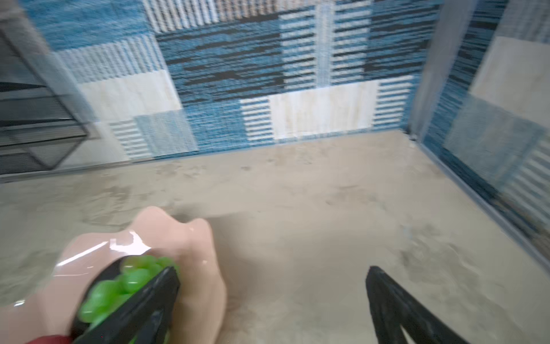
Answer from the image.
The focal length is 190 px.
**How far away along the pointing direction is the fruit bowl seen at (x=155, y=231) from the gripper fingertips, in centimetres? Answer in JSON.**
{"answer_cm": 15.1}

**is the gripper right of the fruit bowl seen at (x=155, y=231)
Answer in JSON.**
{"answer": true}

